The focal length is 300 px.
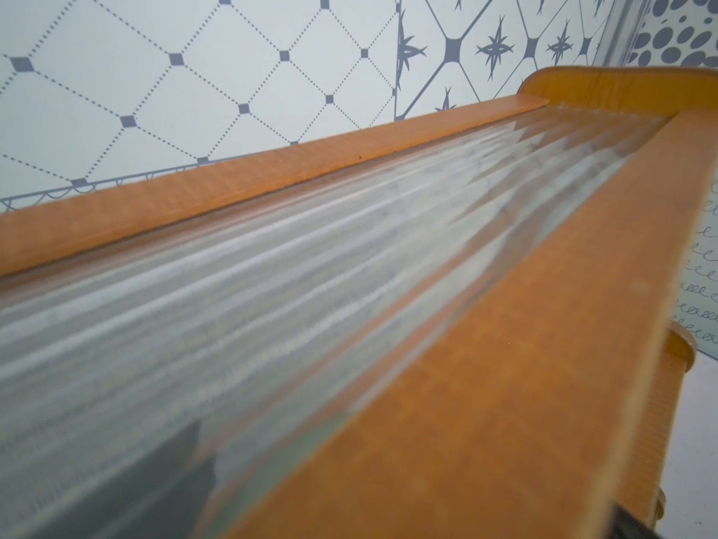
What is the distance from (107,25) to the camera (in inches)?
5.81

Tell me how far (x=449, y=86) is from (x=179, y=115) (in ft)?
0.811

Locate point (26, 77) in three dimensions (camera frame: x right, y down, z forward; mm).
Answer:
(-162, -87, 140)

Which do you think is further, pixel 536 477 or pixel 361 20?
pixel 361 20

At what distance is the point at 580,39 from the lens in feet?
1.319

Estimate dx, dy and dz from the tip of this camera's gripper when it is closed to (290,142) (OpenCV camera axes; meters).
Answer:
(-0.051, -0.140, 0.134)

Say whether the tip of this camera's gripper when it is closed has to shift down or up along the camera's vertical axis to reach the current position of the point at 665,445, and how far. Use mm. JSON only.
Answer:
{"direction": "down", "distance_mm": 37}

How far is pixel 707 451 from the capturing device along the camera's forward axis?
12.50 inches

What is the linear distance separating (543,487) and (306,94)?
24.3cm

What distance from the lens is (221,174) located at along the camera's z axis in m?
0.089

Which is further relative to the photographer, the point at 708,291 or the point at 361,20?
the point at 708,291

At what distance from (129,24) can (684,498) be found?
1.757ft

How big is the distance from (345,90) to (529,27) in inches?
9.80

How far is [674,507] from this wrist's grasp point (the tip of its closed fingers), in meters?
0.367

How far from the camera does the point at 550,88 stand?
198mm

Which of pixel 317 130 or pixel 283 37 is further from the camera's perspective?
pixel 317 130

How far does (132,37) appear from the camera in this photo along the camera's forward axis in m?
0.155

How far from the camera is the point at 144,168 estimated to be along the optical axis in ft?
0.602

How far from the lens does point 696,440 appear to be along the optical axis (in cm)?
32.5

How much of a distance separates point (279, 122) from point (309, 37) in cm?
5.7

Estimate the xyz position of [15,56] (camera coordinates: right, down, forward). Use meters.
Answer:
(-0.162, -0.094, 0.135)

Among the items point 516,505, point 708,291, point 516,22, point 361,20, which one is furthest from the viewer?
point 708,291

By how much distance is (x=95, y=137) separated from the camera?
16.4 cm

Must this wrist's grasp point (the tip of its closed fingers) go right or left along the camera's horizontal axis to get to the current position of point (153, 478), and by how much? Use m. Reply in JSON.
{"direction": "left", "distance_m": 0.035}

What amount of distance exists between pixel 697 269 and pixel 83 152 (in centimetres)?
71.0

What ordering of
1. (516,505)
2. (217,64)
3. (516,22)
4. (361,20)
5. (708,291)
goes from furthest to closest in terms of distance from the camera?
(708,291), (516,22), (361,20), (217,64), (516,505)

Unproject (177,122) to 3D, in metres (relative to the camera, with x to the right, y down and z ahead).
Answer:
(-0.113, -0.086, 0.183)
